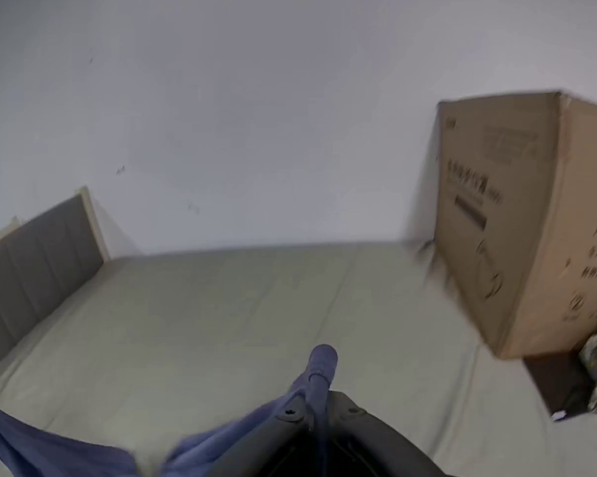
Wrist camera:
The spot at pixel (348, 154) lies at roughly 91.7 centimeters from the camera.
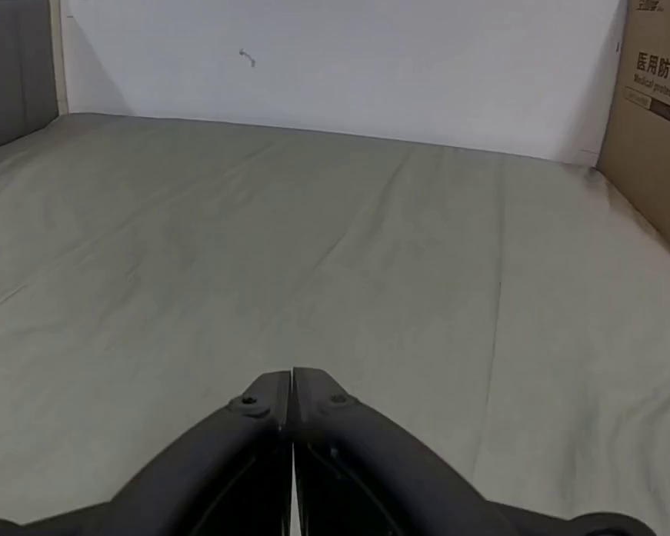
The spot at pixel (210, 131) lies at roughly 97.6 centimeters from the camera.
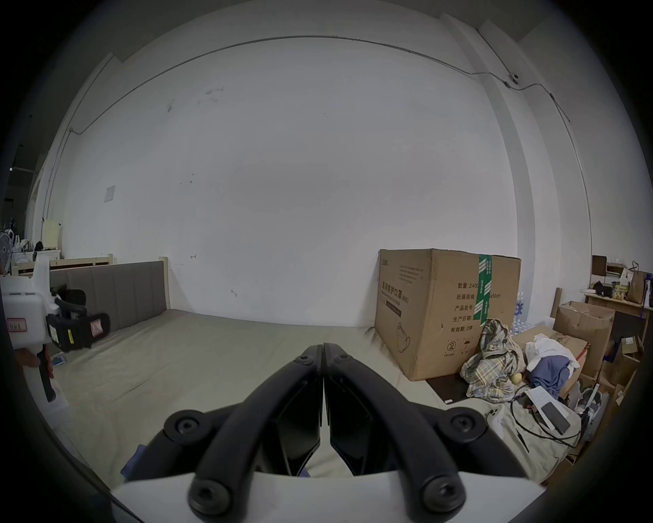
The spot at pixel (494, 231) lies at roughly 115.9 centimeters from the camera.
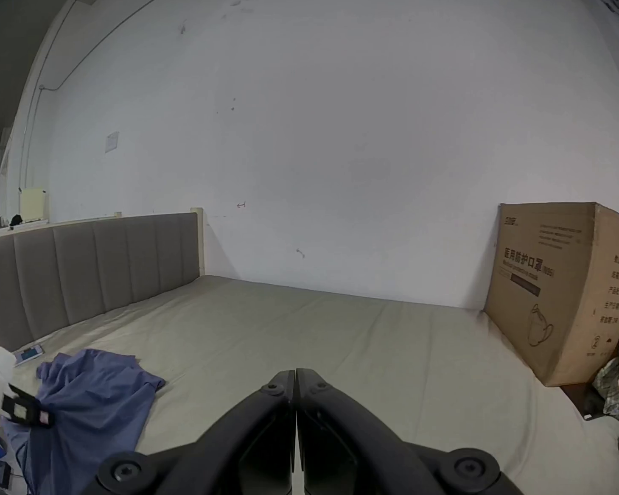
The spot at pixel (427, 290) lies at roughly 101.5 centimeters from the camera.
